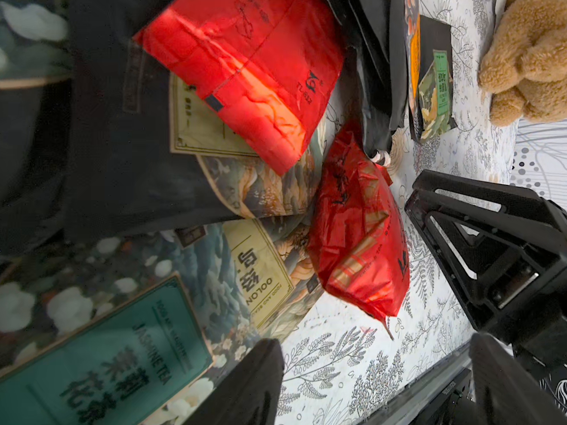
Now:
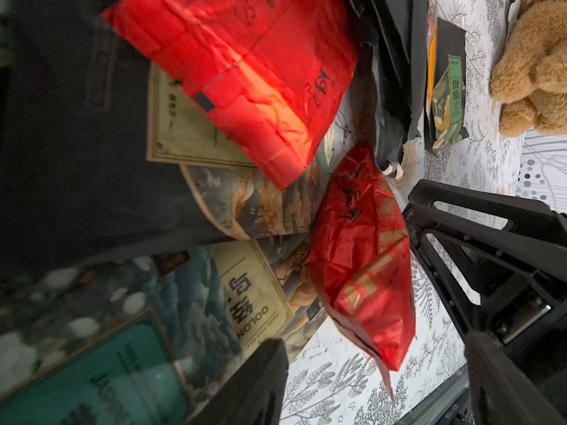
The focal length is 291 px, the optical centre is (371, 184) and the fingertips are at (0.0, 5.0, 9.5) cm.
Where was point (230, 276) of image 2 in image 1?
[239, 251]
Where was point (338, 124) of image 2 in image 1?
[329, 118]
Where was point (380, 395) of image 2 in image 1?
[378, 366]
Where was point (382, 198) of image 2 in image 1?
[366, 182]
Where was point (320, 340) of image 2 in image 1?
[320, 311]
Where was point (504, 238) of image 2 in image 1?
[499, 218]
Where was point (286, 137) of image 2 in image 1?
[283, 130]
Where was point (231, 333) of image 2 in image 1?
[241, 299]
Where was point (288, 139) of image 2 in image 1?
[284, 131]
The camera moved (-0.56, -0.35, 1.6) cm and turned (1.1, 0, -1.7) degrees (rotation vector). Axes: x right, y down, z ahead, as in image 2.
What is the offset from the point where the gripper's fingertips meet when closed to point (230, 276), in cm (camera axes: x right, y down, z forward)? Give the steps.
Match in image 1: (239, 251)
Lens distortion: small
Corrected for the turn = (239, 251) rotated by (-1.1, 0, 1.7) degrees = (236, 253)
Parallax in y = 253 - 276 = -23 px
Pixels from centre = 253 - 184 = 69 px
Depth = (focal length · move down - pixels from centre · move ahead) / parallax = (291 · (-0.35) - 69 · 1.6) / (-23) = (-101.85 - 110.4) / (-23) = -212.25 / (-23) = 9.2 cm
Right of the camera ≈ -4.5 cm
Down from the camera ≈ 2.7 cm
From the fingertips = (right, down, depth) - fingertips = (-4.5, 2.7, 9.2) - (0.0, 5.0, 9.5) = (-4.5, -2.3, -0.3) cm
Between the fingers? no
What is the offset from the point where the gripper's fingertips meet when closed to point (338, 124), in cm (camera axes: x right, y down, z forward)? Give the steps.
Match in image 1: (329, 118)
Lens distortion: small
Corrected for the turn = (329, 118) rotated by (-1.1, 0, 1.7) degrees = (331, 123)
Parallax in x = 331 - 338 = -7 px, too small to triangulate
Estimated depth ≈ 13.3 cm
Right of the camera = (x - centre x) · depth / focal length = (338 - 371) · 13.3 / 291 = -1.5 cm
Down from the camera = (y - centre y) · depth / focal length = (124 - 184) · 13.3 / 291 = -2.7 cm
From the fingertips = (right, down, depth) - fingertips = (-1.5, -2.7, 13.3) - (0.0, 5.0, 9.5) = (-1.5, -7.7, 3.8) cm
Between the fingers? no
